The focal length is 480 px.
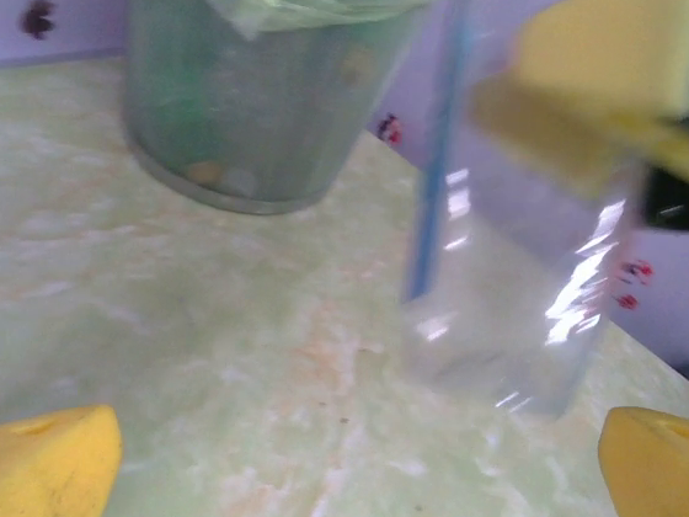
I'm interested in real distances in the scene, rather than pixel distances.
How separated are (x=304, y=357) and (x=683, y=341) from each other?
1.592ft

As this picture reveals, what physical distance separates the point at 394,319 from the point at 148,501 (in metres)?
0.226

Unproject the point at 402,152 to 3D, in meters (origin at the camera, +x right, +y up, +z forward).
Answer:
(0.083, 0.151, 0.681)

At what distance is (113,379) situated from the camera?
0.291m

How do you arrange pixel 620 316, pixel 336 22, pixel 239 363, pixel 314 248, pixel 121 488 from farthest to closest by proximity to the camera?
pixel 620 316
pixel 314 248
pixel 239 363
pixel 336 22
pixel 121 488

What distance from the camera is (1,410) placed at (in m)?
0.259

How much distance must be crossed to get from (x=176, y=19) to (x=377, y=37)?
13.4 cm

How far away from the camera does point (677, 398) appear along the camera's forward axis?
19.14 inches

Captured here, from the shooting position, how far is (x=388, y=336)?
0.396 metres

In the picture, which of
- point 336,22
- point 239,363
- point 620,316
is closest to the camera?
point 336,22

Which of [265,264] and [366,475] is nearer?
[366,475]

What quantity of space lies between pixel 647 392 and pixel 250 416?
399mm

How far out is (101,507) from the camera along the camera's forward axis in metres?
0.089

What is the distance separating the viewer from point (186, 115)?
361 millimetres

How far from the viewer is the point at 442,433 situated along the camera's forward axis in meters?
0.352

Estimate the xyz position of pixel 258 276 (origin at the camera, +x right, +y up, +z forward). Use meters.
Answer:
(-0.068, -0.014, 0.388)

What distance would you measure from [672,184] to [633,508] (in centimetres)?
11.5

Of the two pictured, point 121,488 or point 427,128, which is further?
point 427,128

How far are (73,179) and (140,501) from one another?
0.253 m

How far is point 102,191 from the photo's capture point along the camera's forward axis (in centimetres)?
38.5

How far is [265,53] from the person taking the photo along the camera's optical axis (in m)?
0.311

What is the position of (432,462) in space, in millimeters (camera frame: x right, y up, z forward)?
(61, -141, 334)
